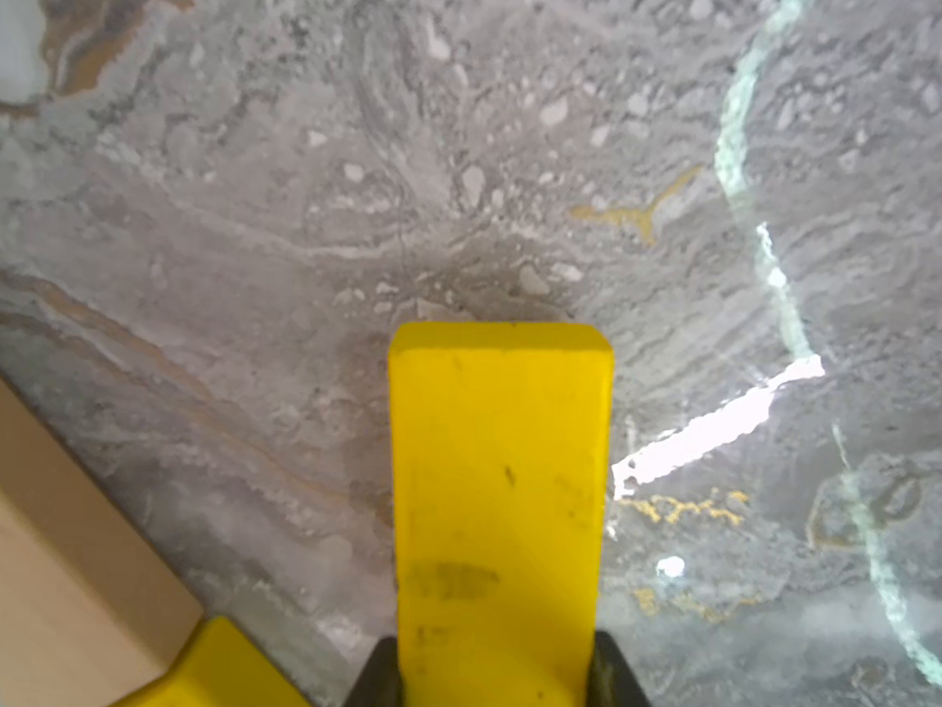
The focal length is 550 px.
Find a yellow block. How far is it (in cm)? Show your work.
Pixel: (498, 391)
Endpoints: (399, 585), (596, 585)
Span in pixels = 596 - 399 = 197 px
True span ~ 2.8 cm
Distance from the camera = focal length * true span / span in pixels = 550 * 2.8 / 197 = 7.8 cm
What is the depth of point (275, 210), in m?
0.085
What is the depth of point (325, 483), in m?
0.098
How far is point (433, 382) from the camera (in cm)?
7.1
